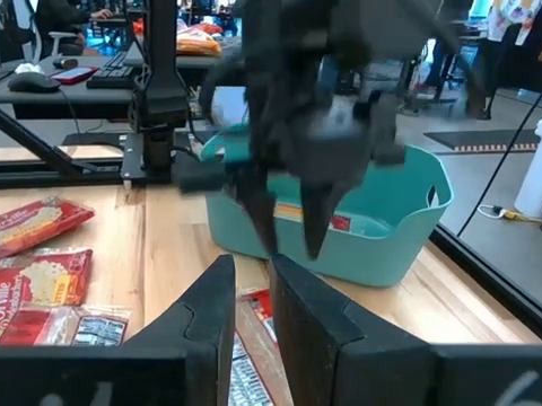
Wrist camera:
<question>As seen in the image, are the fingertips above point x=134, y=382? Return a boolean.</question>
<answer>True.</answer>
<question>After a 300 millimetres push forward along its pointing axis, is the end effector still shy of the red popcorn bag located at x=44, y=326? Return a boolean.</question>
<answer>False</answer>
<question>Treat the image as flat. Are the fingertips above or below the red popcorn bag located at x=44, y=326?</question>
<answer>Above.</answer>
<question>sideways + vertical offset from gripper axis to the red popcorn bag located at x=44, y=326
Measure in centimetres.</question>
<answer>16.6 centimetres to the left, then 15.7 centimetres down.</answer>
